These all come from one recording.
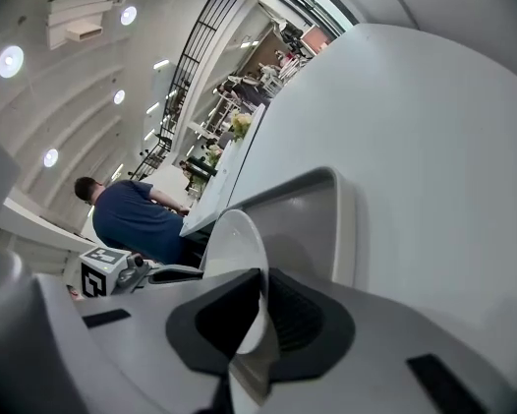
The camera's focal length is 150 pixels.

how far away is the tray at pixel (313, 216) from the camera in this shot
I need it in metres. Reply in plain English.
Somewhere near 0.166 m.

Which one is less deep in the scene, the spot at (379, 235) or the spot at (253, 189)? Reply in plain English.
The spot at (379, 235) is in front.

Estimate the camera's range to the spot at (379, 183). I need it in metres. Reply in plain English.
Approximately 0.125 m.

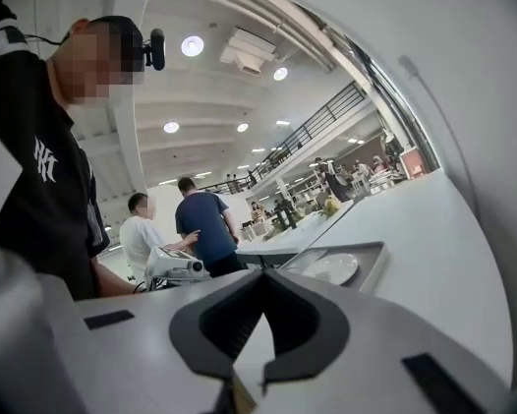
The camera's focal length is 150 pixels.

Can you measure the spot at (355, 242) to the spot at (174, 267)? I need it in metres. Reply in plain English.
approx 0.600 m

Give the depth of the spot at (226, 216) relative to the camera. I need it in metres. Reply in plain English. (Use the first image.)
0.176 m or so.

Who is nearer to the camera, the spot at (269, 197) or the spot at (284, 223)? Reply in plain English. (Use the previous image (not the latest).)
The spot at (284, 223) is closest.

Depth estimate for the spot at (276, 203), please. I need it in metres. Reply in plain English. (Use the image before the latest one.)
It's roughly 0.242 m from the lens.

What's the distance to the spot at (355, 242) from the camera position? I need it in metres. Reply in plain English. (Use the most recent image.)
Maybe 0.520 m.

